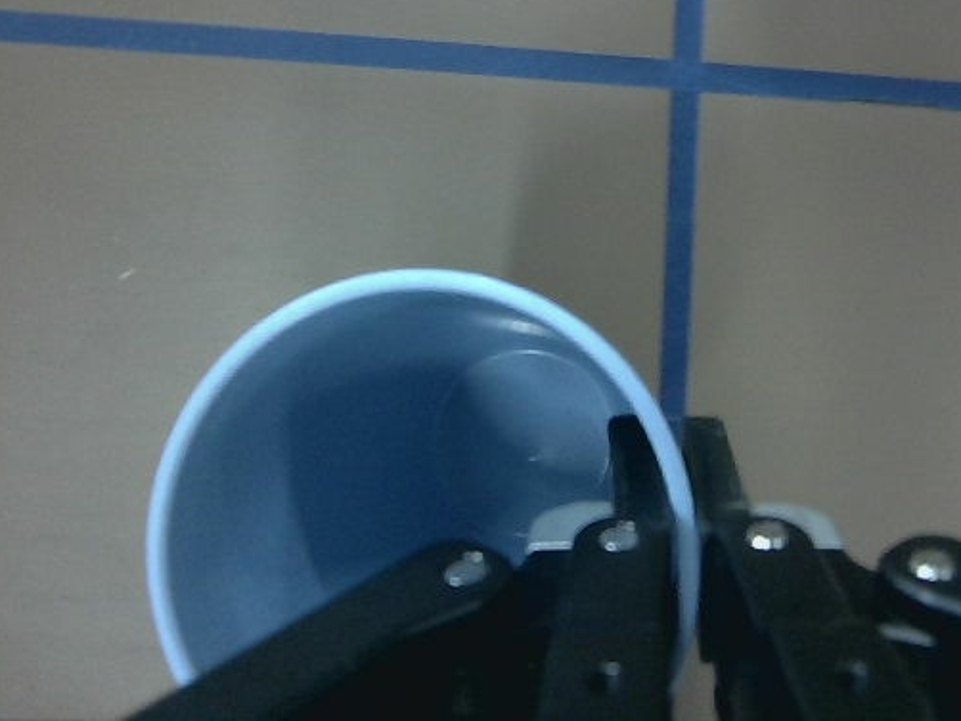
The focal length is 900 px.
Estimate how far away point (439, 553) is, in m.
0.111
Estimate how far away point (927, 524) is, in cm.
31.8
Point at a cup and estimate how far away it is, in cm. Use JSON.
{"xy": [408, 410], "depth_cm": 21.4}
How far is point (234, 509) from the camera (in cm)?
15.7
